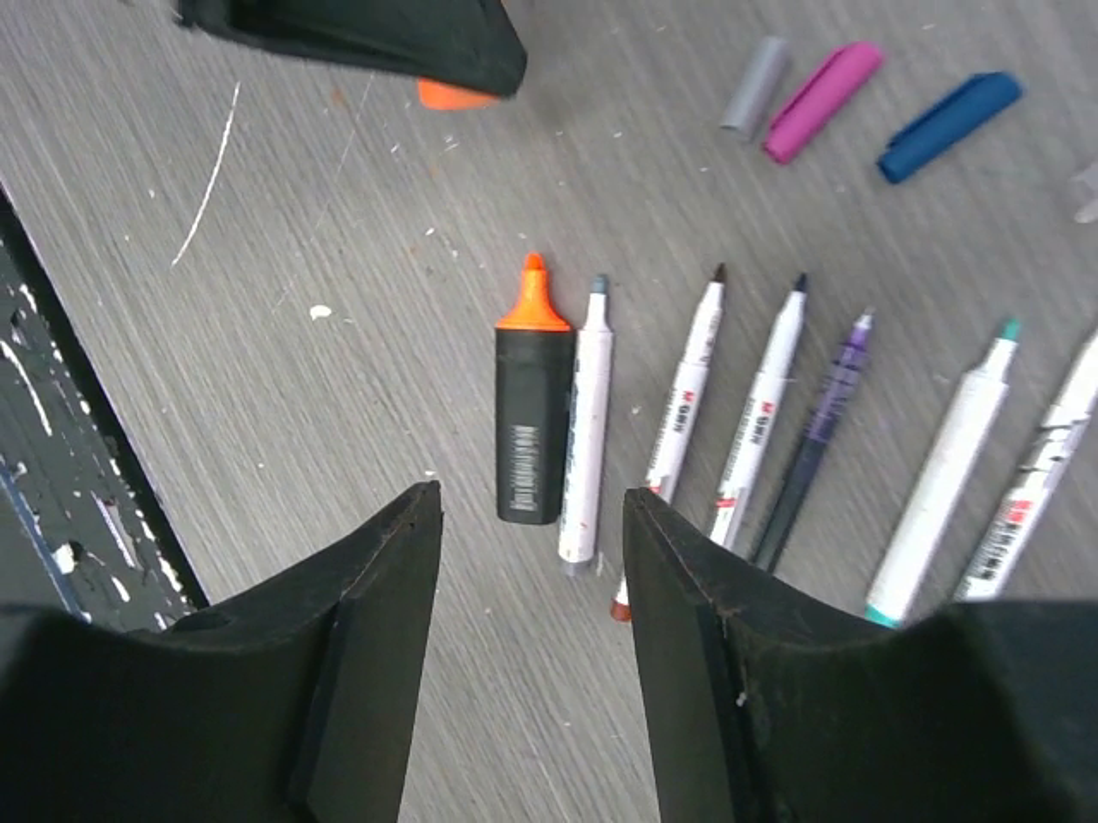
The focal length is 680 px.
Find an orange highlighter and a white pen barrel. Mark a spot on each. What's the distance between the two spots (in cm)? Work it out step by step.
Orange highlighter: pixel (536, 338), depth ~ 23.9 cm
White pen barrel: pixel (963, 436), depth ~ 21.9 cm
Difference across the image ~ 14.4 cm
Depth difference = 23.9 - 21.9 = 2.0 cm
Distance = sqrt(difference across the image**2 + depth difference**2) = sqrt(14.4**2 + 2.0**2) = 14.5 cm
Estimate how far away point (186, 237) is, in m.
0.283
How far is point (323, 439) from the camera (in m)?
0.281
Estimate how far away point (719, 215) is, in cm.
23.5
